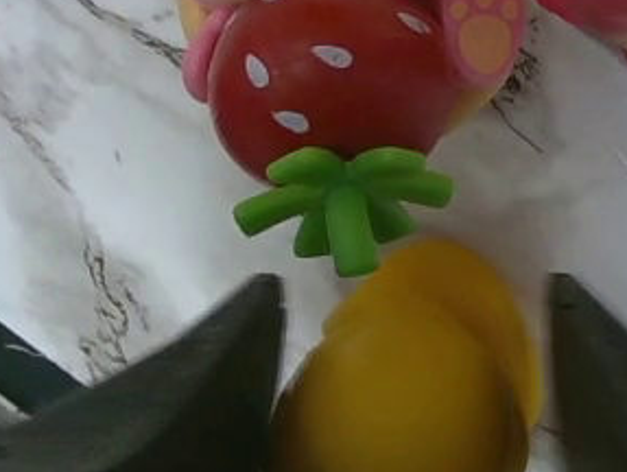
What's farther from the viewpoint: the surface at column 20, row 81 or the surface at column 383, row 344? The surface at column 20, row 81
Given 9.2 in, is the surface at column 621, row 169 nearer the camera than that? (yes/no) Yes
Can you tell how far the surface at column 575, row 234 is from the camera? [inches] About 5.8 in
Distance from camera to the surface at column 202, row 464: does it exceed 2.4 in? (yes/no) Yes
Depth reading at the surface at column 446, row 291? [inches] About 5.6 in
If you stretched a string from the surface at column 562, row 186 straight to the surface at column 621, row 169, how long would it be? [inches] About 0.4 in
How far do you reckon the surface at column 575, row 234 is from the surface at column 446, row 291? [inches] About 1.0 in
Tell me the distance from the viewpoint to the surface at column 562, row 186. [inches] About 5.7 in
